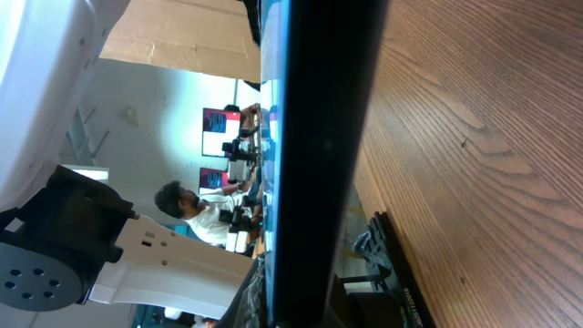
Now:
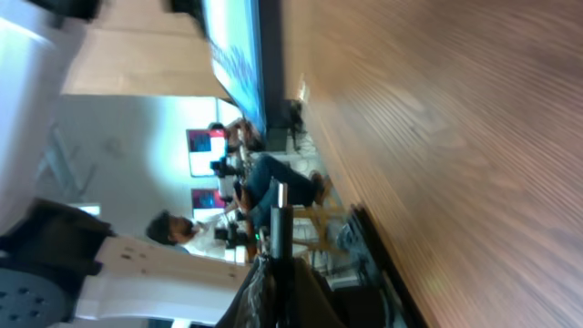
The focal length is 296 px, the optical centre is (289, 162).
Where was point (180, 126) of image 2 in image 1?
[197, 103]
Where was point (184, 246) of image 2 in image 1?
[188, 221]
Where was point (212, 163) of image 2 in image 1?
[225, 145]
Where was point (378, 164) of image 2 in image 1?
[413, 175]
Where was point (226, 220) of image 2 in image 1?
[232, 203]
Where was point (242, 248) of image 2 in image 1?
[245, 233]
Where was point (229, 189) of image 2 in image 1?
[238, 172]
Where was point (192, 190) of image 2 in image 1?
[201, 169]
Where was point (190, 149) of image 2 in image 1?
[205, 128]
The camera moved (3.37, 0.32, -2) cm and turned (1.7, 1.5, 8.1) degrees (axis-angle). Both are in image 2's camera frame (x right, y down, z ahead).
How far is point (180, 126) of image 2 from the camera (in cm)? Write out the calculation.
Match in image 1: (197, 103)
Lens distortion: small
Without the rotation = (197, 103) rotated by (-1.7, -1.5, -8.1) degrees = (182, 126)
Disparity in x = 182 - 180 = 2 px, too small to triangulate
Depth by eye: about 406.0 cm
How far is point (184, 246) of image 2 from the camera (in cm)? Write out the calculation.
Match in image 1: (188, 221)
Lens distortion: small
Without the rotation = (188, 221) rotated by (-1.7, -1.5, -8.1) degrees = (189, 245)
Disparity in x = 189 - 184 = 5 px, too small to triangulate
Depth by eye: about 216.9 cm
